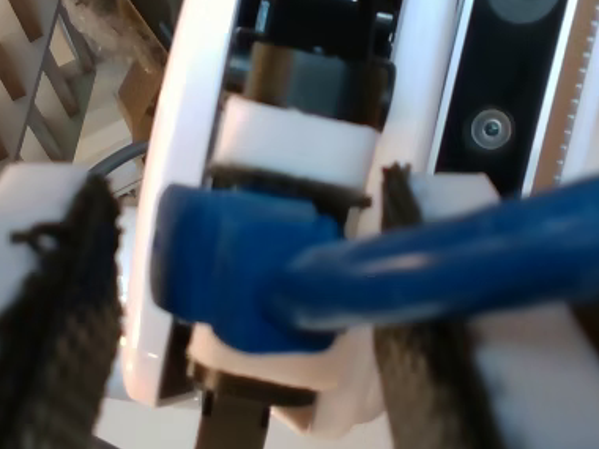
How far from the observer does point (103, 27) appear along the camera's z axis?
3.314 m

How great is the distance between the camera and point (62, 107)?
4058 millimetres

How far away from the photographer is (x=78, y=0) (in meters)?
3.215

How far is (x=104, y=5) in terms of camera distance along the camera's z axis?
323.4 cm

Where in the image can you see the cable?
[516,246]
